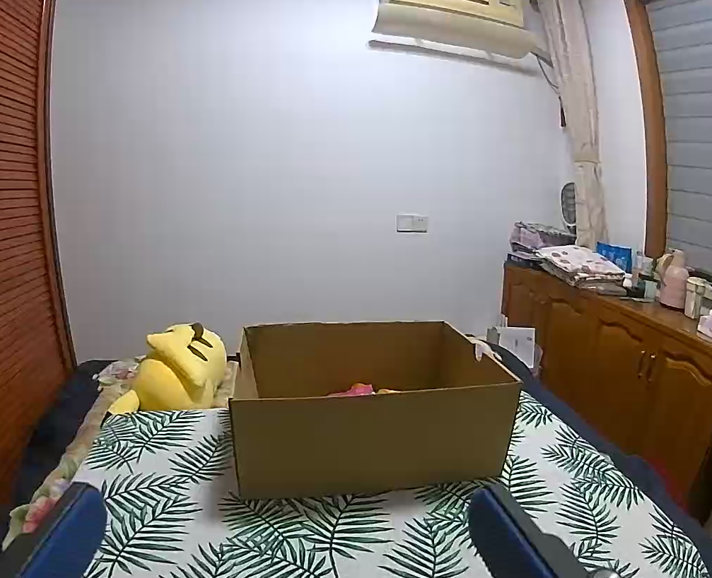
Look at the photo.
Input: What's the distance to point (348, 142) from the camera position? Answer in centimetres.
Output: 213.7 centimetres from the camera.
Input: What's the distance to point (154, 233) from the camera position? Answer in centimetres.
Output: 200.7 centimetres from the camera.
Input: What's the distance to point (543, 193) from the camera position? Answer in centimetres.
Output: 242.1 centimetres from the camera.
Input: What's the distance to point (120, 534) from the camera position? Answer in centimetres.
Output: 32.1 centimetres from the camera.
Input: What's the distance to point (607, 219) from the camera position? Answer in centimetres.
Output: 204.2 centimetres from the camera.
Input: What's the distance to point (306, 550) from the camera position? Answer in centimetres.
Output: 33.7 centimetres from the camera.
